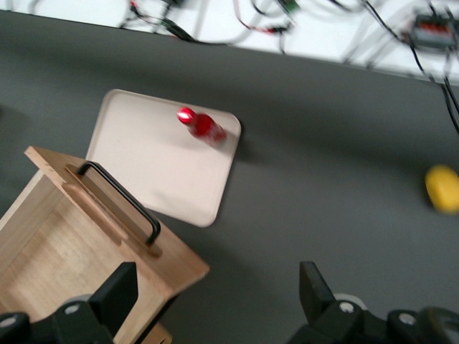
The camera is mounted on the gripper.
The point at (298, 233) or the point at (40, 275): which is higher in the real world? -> point at (40, 275)
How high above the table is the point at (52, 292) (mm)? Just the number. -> 226
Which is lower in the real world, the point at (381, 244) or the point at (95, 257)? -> point at (381, 244)
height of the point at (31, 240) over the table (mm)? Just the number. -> 227
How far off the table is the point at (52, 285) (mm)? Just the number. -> 226
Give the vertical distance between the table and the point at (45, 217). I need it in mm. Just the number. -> 232
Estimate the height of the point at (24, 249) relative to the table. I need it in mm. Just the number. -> 227
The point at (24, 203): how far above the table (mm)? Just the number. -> 277
